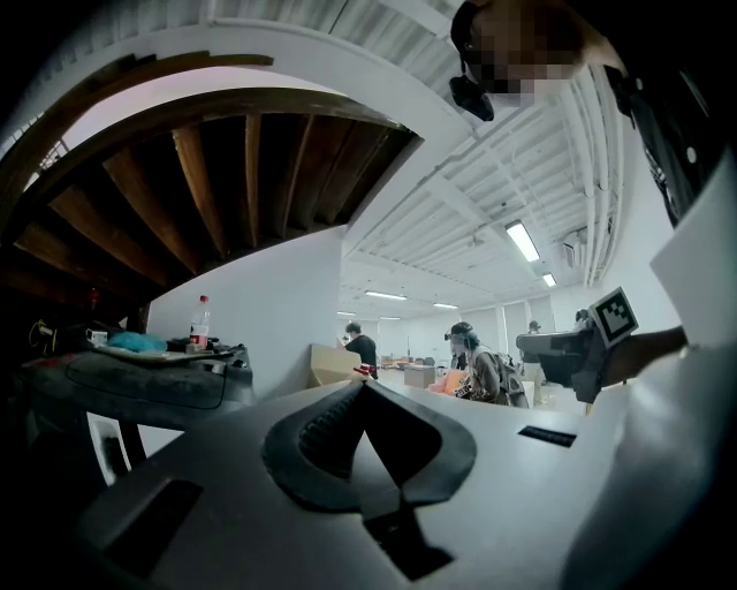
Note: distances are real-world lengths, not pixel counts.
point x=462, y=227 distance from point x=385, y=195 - 1.3 meters.
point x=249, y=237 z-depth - 1.2 meters.
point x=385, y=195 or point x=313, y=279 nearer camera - Point x=385, y=195.
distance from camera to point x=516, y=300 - 3.9 meters.
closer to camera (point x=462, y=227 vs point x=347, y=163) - Point x=347, y=163.
